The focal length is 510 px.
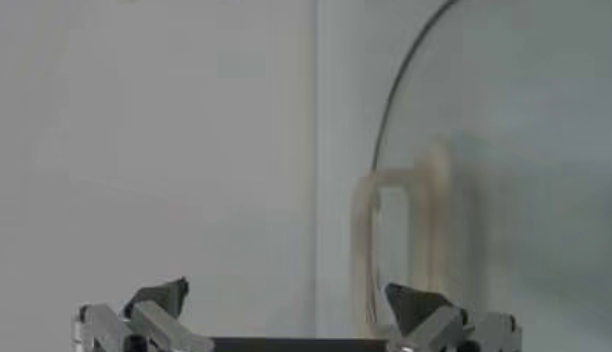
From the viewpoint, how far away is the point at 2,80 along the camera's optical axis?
527mm

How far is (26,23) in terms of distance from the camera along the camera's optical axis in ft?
1.75

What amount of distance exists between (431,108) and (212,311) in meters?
0.35

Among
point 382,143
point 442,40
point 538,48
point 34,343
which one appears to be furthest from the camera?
point 34,343

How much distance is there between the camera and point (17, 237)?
52.6 cm

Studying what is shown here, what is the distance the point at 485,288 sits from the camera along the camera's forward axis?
283 mm

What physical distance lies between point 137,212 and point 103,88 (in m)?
0.14

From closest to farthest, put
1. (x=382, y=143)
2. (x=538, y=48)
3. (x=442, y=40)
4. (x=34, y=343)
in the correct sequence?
(x=538, y=48) < (x=442, y=40) < (x=382, y=143) < (x=34, y=343)

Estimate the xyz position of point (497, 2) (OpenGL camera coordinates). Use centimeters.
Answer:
(9.8, 9.0, -26.9)

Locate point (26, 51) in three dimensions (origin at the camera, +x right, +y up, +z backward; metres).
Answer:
(-0.307, 0.137, -0.533)

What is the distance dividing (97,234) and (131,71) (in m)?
0.18

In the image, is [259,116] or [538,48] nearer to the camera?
[538,48]

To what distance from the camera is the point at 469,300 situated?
299 millimetres

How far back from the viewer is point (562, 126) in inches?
9.00

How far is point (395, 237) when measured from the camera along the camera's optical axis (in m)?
0.38

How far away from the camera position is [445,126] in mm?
321

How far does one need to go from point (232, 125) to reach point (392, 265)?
272 mm

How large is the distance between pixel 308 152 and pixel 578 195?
0.39 m

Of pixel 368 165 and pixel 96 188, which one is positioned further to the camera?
pixel 96 188

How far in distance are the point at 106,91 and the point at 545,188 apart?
0.46 m

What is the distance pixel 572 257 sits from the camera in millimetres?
224

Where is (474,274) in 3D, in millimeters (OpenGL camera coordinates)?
(94, -55, -293)

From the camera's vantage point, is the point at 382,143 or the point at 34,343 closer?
the point at 382,143
